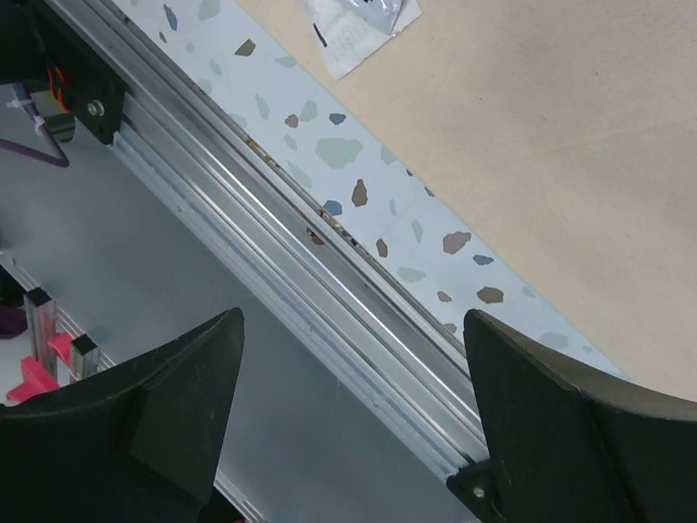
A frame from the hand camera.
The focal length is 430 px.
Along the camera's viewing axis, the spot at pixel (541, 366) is 9 centimeters out.
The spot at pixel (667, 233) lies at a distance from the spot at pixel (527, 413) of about 15 centimeters.
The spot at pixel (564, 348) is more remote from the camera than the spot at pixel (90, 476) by 19 centimeters.
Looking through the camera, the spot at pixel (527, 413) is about 10 centimeters away.
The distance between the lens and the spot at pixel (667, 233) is 19 centimeters.
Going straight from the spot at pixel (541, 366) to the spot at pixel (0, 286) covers 211 centimeters.
